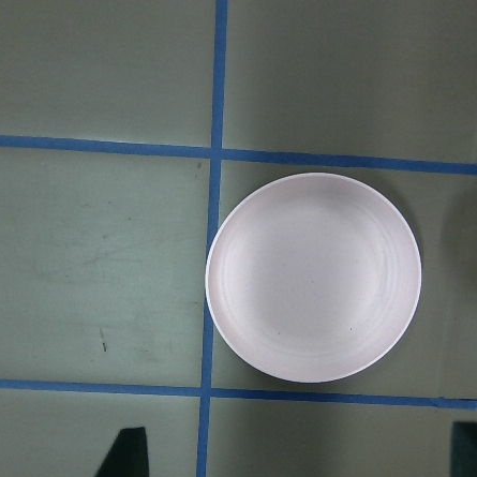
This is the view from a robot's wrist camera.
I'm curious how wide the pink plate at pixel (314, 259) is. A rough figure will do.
20 cm

